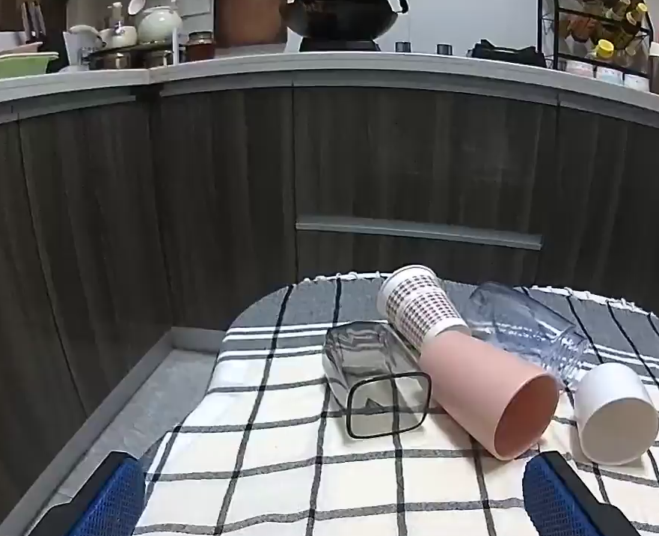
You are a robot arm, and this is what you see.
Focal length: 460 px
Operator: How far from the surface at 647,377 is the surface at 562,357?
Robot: Straight line: 4.3in.
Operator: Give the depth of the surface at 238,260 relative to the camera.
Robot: About 46.9in.
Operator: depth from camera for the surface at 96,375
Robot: The depth is 37.3in.
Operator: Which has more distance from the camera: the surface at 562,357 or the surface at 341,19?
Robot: Farther: the surface at 341,19
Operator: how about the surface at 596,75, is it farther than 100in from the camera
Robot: No
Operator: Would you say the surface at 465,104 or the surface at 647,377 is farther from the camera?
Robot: The surface at 465,104 is the farther one.
